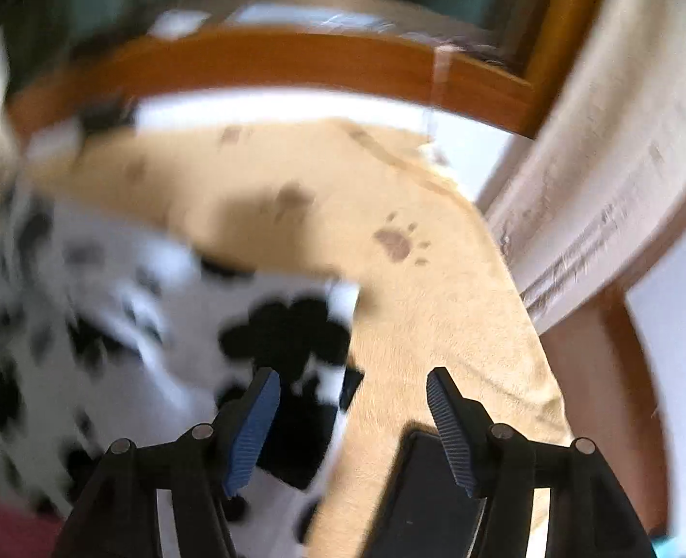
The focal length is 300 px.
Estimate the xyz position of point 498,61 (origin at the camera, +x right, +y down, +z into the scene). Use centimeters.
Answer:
(27.4, -39.4, 37.4)

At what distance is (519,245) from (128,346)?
76.3 centimetres

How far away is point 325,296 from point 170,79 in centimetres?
44.4

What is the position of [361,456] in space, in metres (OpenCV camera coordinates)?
(0.012, 0.122, 0.179)

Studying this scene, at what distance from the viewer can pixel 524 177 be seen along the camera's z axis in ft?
1.711

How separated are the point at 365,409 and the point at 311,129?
409 millimetres

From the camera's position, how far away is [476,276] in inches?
11.64

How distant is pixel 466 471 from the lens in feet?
0.213

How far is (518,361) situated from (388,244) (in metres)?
0.176

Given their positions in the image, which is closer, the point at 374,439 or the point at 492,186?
the point at 374,439

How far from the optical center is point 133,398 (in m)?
0.163

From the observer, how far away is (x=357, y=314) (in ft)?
0.815

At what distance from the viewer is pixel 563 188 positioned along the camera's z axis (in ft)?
1.596

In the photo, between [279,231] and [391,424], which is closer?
[391,424]

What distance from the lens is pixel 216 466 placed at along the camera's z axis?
0.061 m

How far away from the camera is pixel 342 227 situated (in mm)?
310

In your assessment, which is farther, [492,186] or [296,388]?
[492,186]
